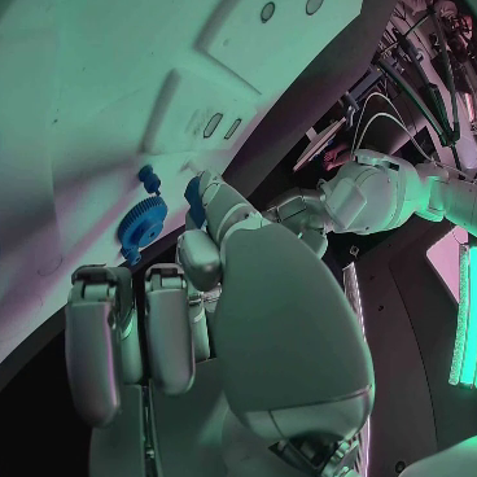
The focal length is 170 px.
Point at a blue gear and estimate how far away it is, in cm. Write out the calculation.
Position in the image: (141, 224)
Opposite edges: (122, 250), (162, 199)
Apparent size = sqrt((162 - 122)^2 + (250 - 199)^2) = 65 px
Real size ≈ 6.3 cm
Depth = focal length * real size / apparent size = 170 * 6.3 / 65 = 16.5 cm
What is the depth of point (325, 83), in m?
0.244
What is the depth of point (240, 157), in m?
0.275
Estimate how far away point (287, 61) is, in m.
0.125
